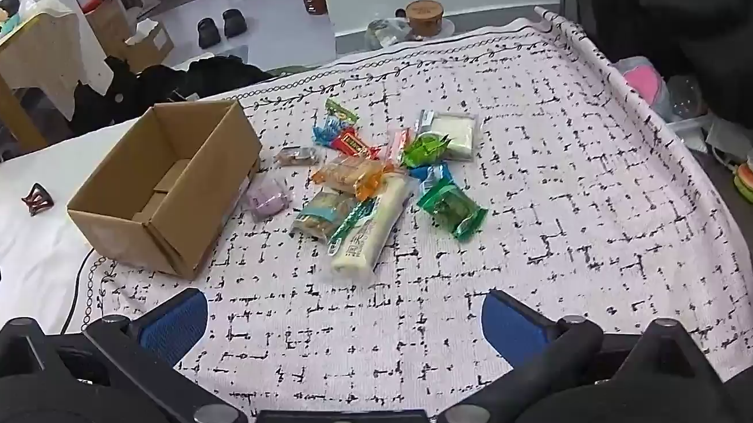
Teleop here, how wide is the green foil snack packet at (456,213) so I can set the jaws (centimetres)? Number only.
4.0
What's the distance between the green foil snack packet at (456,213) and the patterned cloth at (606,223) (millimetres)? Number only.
148
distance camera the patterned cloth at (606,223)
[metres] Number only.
0.346
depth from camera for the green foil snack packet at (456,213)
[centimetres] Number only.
39.1
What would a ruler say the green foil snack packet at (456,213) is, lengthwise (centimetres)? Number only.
6.1
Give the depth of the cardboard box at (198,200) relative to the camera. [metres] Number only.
0.435
